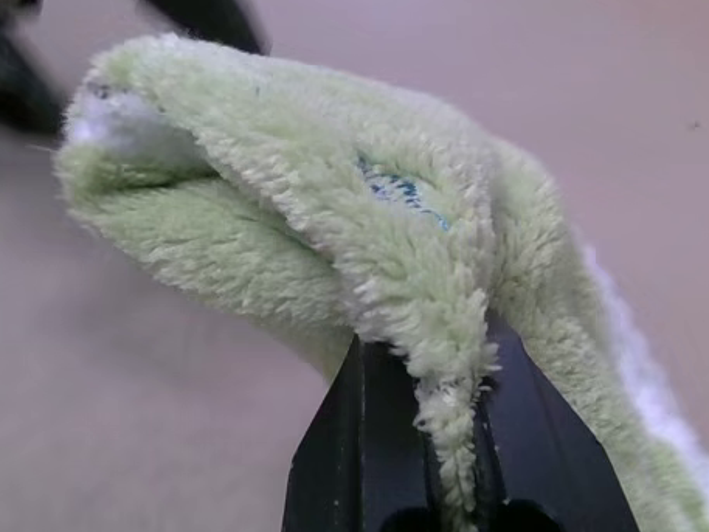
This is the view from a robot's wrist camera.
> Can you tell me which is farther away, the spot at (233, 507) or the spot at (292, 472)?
The spot at (233, 507)
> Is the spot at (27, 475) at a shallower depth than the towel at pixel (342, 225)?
No
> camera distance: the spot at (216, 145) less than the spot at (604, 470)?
No
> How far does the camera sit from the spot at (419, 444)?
6.3 cm
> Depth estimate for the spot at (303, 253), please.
8.7 cm
